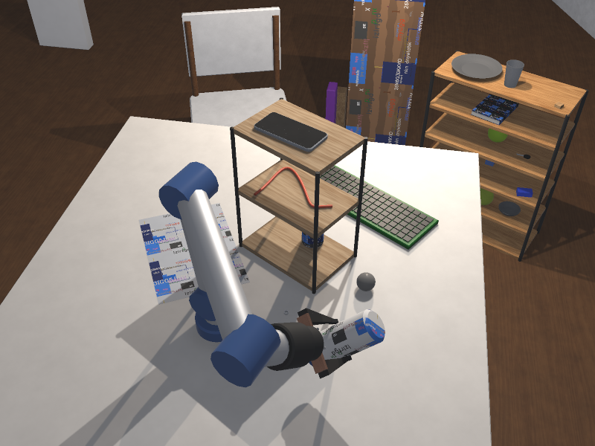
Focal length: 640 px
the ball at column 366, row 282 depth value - 1.4 metres
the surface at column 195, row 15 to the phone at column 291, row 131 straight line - 1.6 metres
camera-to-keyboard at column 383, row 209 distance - 1.6 metres
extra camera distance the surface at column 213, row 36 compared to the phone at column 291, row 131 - 1.5 metres
